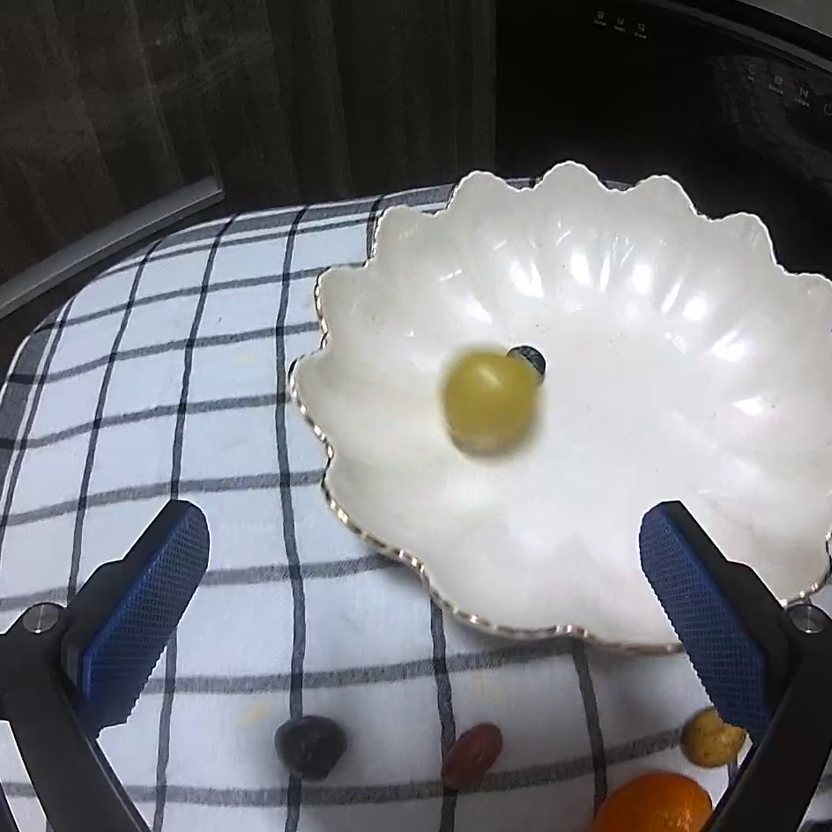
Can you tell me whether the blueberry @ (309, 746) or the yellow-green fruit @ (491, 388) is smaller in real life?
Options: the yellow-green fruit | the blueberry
the blueberry
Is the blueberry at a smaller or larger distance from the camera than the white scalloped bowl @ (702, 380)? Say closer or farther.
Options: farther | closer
closer
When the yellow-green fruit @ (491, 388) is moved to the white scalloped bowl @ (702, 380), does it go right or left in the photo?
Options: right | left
right
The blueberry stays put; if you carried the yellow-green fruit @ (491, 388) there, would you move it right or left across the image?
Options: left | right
left
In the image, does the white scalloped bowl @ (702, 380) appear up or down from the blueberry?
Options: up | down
up
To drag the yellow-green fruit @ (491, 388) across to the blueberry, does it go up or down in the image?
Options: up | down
down
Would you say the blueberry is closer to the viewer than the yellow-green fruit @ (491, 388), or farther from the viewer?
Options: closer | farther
closer
